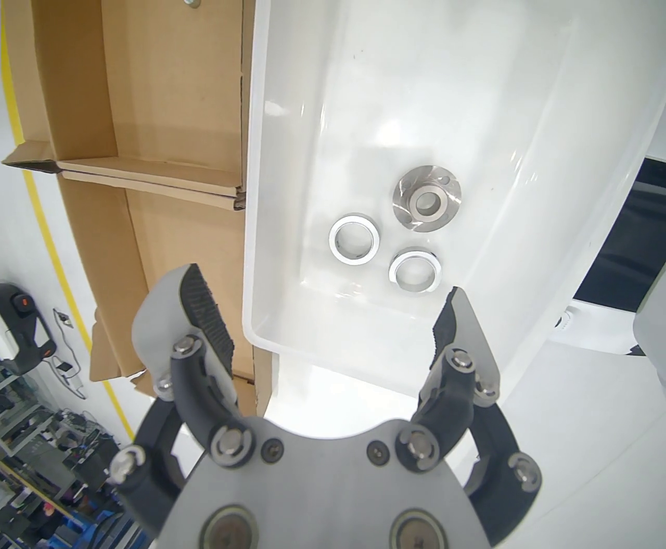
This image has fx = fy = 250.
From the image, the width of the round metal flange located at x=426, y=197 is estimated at 0.055 metres.
